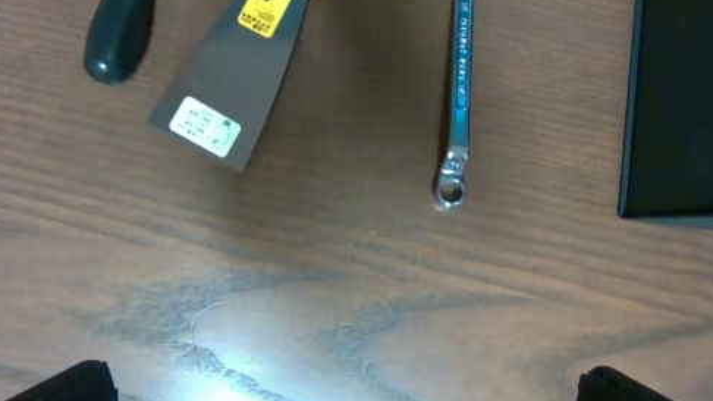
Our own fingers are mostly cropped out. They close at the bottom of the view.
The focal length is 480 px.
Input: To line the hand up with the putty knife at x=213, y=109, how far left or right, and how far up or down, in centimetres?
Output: left 6.4 and up 2.1
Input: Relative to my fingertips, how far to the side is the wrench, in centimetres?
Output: right 5.1
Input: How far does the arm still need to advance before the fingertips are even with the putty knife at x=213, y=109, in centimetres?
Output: 15.7
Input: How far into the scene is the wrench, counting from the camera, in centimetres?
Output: 23.8
